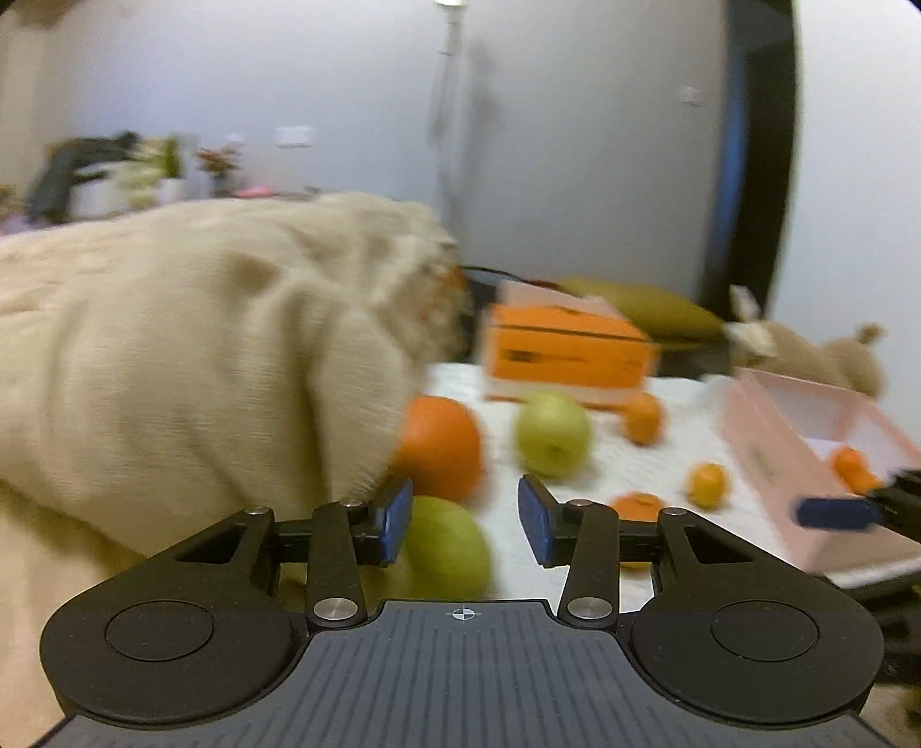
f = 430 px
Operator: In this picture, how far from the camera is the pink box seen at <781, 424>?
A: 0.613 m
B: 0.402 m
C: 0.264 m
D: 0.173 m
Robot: C
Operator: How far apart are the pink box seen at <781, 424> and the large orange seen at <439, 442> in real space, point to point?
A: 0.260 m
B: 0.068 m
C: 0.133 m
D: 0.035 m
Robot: A
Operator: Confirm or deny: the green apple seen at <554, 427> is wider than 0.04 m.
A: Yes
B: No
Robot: A
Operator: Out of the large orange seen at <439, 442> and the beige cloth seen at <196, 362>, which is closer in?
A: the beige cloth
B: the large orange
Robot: A
